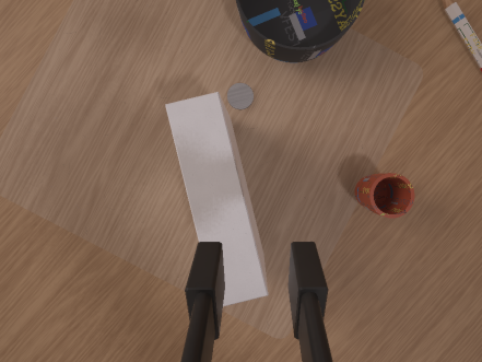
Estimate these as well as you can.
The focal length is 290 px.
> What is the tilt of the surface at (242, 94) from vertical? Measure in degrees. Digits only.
90
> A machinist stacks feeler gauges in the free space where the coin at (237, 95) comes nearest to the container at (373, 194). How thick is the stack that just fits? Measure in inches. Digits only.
5
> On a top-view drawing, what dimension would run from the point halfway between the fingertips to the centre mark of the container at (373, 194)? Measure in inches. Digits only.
4
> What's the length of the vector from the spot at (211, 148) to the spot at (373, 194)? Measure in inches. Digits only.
6
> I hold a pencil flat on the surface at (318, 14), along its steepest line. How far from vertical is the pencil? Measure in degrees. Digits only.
90
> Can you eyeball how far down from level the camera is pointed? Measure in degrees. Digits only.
87
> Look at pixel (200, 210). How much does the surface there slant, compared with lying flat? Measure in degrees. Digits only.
0
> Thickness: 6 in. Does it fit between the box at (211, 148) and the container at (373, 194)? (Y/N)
N
